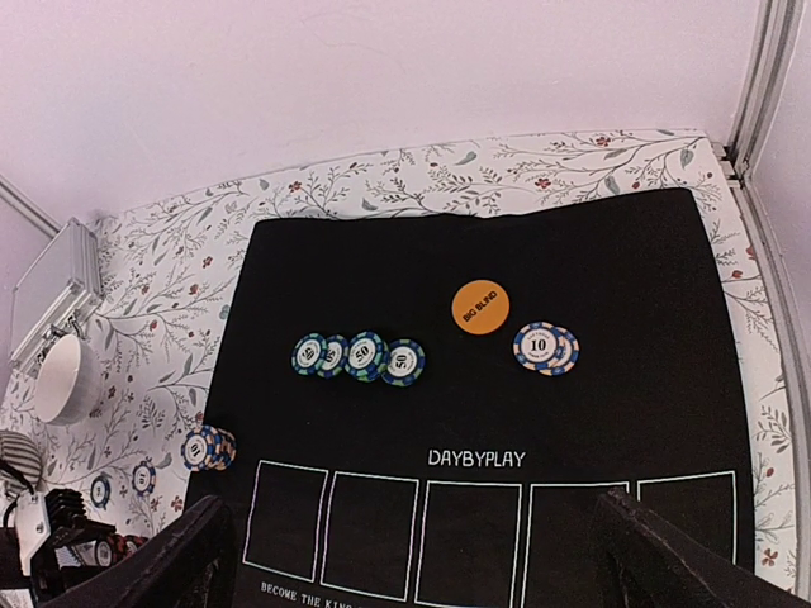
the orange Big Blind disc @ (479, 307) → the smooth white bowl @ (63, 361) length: 52.8 cm.
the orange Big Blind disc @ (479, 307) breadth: 4.8 cm.
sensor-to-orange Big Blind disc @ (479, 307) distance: 35.7 cm.
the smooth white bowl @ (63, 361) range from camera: 44.4 cm.
